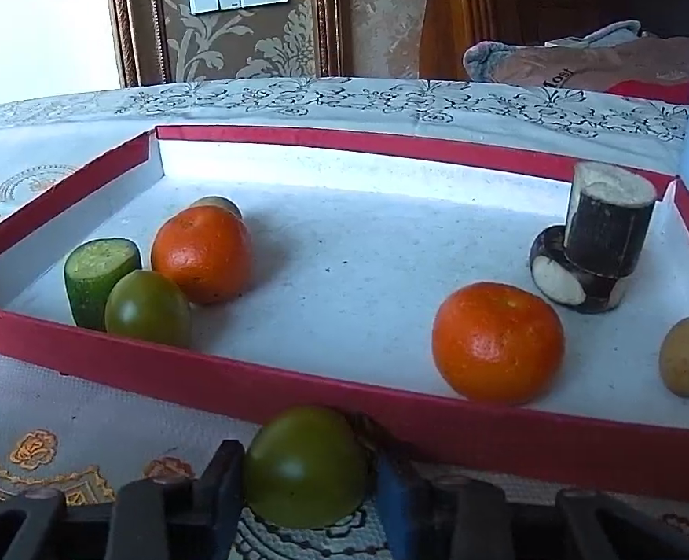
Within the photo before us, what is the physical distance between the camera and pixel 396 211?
30.9 cm

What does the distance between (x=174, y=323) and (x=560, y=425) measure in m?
0.132

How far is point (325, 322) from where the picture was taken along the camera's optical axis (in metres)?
0.232

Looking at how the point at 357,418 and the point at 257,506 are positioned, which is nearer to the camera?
the point at 257,506

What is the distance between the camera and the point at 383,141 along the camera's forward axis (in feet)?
1.050

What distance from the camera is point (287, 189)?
1.106 ft

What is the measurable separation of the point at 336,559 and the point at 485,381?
0.070 meters

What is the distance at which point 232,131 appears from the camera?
1.117ft

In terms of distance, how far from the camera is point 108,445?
0.179 metres

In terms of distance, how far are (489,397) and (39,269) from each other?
0.222 meters

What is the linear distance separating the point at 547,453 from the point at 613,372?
2.64 inches

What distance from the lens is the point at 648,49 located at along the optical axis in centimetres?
122.7

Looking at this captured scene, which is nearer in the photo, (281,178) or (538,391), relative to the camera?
(538,391)

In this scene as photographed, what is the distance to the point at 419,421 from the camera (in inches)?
6.21

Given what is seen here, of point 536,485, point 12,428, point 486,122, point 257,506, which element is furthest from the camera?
point 486,122

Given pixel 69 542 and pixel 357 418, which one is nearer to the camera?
pixel 69 542

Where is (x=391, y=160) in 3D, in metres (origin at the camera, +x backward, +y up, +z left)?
(-0.321, 0.066, -0.026)

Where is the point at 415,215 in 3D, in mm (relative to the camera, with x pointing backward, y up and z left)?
(-306, 34, -38)

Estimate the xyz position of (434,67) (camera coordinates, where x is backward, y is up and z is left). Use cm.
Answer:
(-117.3, 44.9, -19.4)

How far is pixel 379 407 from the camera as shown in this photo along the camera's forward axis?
158 millimetres

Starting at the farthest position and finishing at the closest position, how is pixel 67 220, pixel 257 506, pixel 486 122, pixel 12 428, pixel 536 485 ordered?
pixel 486 122 → pixel 67 220 → pixel 12 428 → pixel 536 485 → pixel 257 506

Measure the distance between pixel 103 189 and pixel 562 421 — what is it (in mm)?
275

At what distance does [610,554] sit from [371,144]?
28.0 cm
